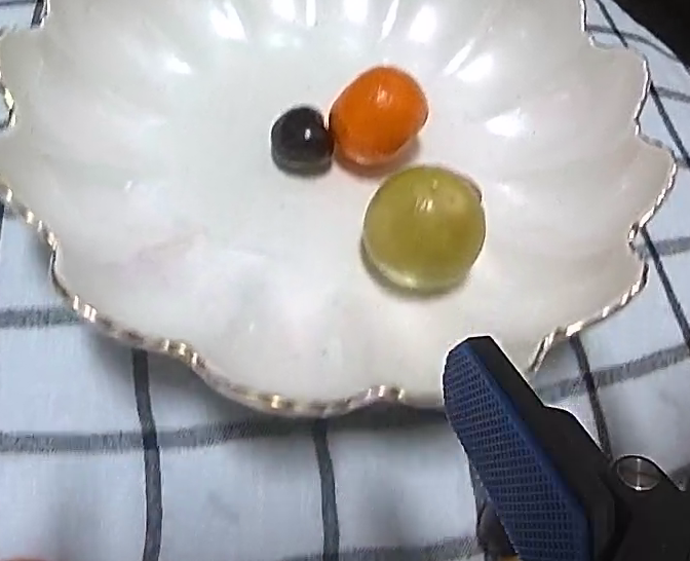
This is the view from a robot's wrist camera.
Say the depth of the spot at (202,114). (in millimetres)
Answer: Approximately 285 millimetres.
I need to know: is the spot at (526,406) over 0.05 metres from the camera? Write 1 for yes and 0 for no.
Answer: 1
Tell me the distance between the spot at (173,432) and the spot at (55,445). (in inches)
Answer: I get 1.7 inches.
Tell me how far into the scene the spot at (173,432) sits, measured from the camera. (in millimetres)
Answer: Roughly 217 millimetres.
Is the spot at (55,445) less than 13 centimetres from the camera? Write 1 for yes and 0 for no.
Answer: 0
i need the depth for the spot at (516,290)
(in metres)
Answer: About 0.253 metres.
